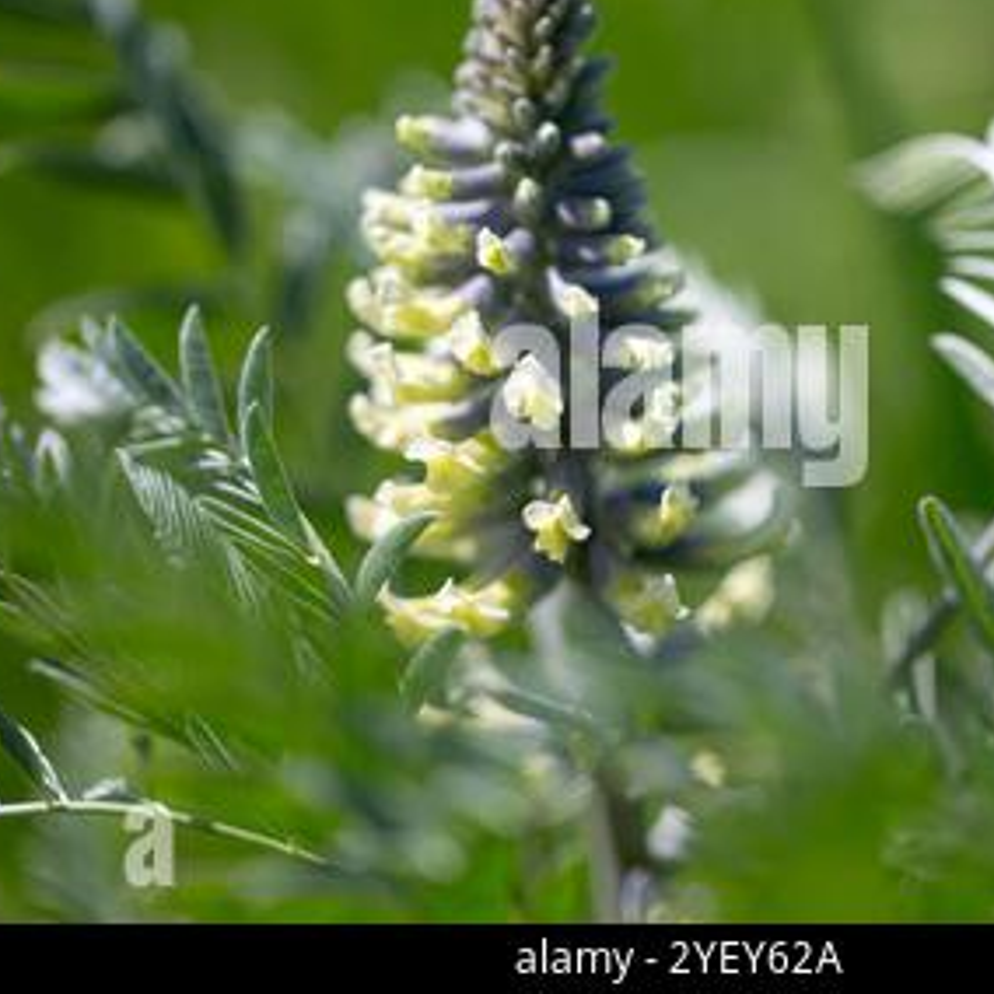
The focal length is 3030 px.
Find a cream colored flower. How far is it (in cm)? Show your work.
Position in the image: (449, 610)
Opposite edges: (386, 617), (512, 603)
Size in pixels = √((512 - 386)² + (617 - 603)²) = 127 px
Actual size ≈ 1.8 cm
Distance = focal length × actual size / size in pixels = 3030 × 1.8 / 127 = 42.9 cm
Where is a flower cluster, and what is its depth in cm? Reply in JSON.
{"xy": [540, 267], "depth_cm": 43.9}
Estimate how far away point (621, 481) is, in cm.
45.6
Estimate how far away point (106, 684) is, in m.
0.403
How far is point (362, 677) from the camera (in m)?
0.358
